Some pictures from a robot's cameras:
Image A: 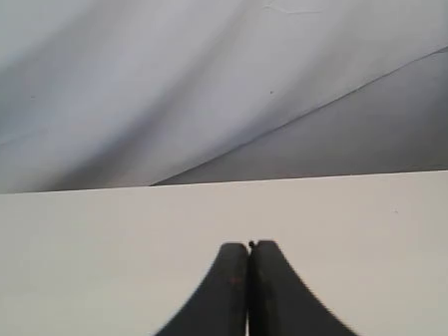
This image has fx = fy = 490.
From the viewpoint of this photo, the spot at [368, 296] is forty-six centimetres away.
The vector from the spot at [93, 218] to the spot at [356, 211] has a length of thirty-three centimetres.
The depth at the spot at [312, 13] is eighty-eight centimetres.
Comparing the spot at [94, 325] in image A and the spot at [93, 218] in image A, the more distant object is the spot at [93, 218] in image A.
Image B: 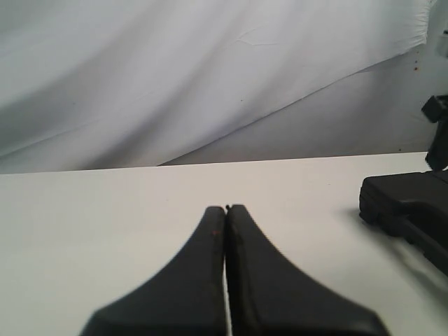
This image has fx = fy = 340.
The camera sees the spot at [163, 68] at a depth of eighty-five centimetres.
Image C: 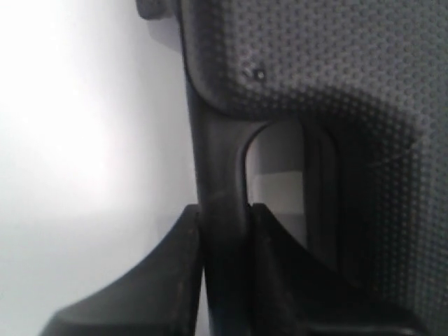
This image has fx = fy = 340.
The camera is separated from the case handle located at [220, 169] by ten centimetres.
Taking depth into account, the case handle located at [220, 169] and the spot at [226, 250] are three centimetres apart.
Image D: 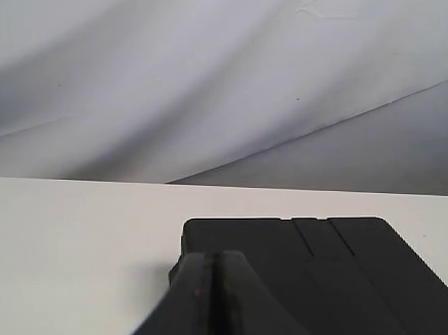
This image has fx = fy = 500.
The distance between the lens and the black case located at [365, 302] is thirty-seven centimetres.
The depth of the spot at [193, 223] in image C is ten centimetres.
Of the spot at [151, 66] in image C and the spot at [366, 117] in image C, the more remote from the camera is the spot at [151, 66] in image C.
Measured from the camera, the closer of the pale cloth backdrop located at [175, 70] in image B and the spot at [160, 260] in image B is the spot at [160, 260] in image B.
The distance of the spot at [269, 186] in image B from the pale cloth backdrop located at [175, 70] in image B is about forty-two centimetres.
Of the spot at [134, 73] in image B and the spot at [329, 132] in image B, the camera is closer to the spot at [134, 73] in image B.
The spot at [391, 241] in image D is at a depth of forty-six centimetres.
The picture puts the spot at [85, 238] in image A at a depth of fifty-eight centimetres.
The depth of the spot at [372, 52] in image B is ninety-three centimetres.
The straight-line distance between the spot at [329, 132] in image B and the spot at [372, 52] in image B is twenty-four centimetres.
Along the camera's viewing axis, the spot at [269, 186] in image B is sixty-two centimetres out.
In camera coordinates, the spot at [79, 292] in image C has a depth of sixteen centimetres.
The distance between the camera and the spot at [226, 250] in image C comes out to eleven centimetres.
